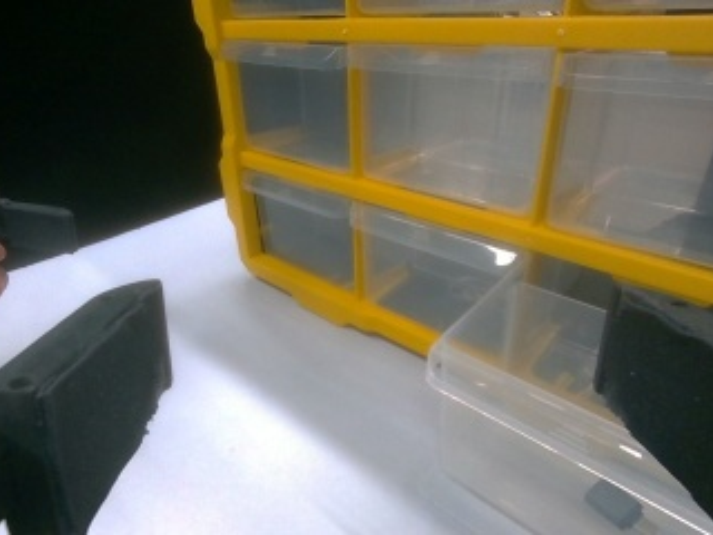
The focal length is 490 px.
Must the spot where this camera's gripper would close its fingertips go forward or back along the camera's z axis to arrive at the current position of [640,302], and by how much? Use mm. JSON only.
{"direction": "back", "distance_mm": 31}

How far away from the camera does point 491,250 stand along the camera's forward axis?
26.6 cm

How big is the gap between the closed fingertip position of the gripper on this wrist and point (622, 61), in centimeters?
15.5

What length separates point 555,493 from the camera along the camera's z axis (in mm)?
193

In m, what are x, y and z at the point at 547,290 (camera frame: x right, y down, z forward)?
(0.100, 0.012, 0.258)

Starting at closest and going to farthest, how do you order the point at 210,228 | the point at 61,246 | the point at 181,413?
the point at 61,246 < the point at 181,413 < the point at 210,228

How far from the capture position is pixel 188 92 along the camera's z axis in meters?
0.554

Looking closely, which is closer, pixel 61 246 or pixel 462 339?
pixel 462 339

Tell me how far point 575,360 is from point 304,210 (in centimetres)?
22.0

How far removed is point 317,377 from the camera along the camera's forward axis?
0.329 metres

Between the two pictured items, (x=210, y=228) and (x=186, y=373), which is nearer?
(x=186, y=373)

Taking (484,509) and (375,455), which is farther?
(375,455)

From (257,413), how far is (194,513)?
7.1 cm

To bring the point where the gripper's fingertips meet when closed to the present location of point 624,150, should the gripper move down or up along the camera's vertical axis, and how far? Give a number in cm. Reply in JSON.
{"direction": "up", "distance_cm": 5.7}

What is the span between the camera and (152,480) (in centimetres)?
26.1

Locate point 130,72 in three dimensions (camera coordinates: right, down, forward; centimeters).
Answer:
(-24.1, -20.8, 50.4)

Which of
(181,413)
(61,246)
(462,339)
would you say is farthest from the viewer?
(181,413)

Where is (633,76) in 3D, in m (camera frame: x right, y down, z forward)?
(0.107, -0.074, 0.191)

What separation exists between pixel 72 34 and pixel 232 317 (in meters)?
0.327

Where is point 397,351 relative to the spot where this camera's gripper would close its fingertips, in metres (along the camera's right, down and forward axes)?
(0.025, 0.054, 0.238)

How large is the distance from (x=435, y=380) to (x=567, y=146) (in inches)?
4.97

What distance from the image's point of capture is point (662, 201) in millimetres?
212

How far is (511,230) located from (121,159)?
44.7 cm

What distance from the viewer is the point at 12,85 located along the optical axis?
43.6 cm

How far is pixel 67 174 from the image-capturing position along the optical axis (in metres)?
0.493

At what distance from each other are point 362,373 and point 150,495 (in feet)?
0.483

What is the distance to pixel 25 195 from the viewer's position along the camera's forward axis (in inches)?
18.53
